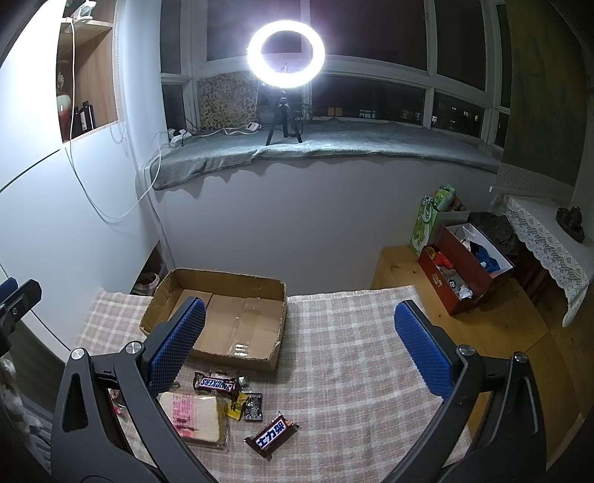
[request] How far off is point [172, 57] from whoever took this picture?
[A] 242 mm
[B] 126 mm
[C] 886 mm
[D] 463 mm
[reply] [C]
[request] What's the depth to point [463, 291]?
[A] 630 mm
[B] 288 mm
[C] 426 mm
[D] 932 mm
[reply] [A]
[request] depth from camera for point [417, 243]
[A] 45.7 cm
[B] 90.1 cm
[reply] [B]
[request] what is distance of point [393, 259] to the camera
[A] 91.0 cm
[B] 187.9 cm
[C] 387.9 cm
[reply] [A]
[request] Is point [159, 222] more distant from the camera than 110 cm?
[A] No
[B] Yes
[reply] [A]
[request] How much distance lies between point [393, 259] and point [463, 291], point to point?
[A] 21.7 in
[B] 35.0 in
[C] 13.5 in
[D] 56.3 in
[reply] [C]
